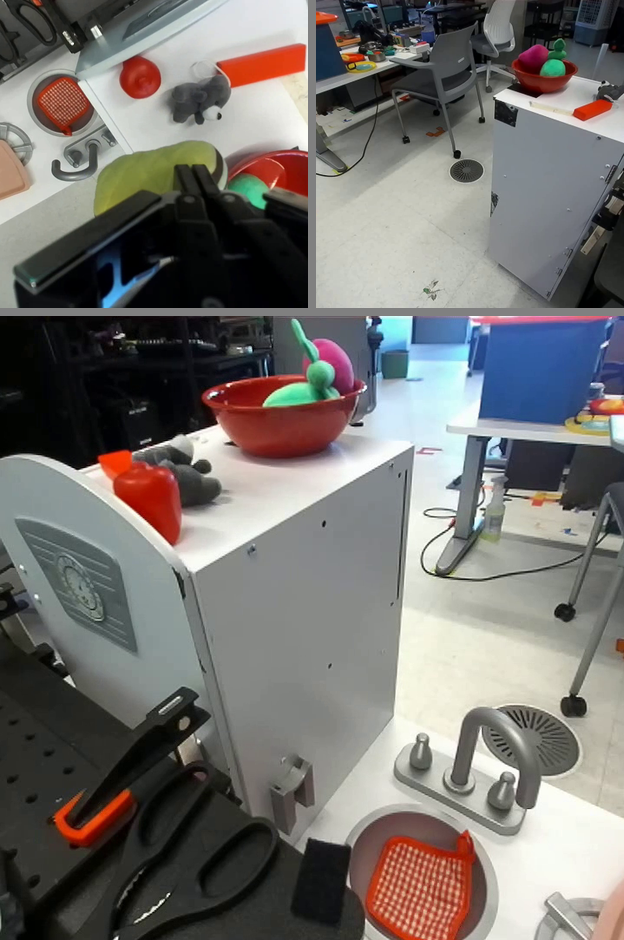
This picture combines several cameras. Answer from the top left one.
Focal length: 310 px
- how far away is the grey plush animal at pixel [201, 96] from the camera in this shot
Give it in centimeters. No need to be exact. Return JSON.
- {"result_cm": 32}
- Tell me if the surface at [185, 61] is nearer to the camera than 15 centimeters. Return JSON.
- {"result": false}
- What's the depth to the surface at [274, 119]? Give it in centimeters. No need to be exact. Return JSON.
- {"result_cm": 39}
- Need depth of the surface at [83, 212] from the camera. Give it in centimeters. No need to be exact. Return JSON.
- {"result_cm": 138}
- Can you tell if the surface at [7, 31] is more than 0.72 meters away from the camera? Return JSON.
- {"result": false}
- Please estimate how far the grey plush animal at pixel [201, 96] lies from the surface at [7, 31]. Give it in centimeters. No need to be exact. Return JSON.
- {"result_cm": 28}
